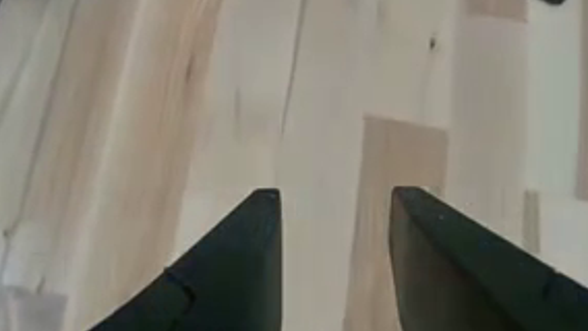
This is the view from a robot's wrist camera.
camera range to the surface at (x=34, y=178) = 329 millimeters
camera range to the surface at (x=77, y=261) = 324 millimeters
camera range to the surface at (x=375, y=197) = 353 millimeters
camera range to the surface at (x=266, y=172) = 347 millimeters
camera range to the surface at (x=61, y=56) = 346 millimeters
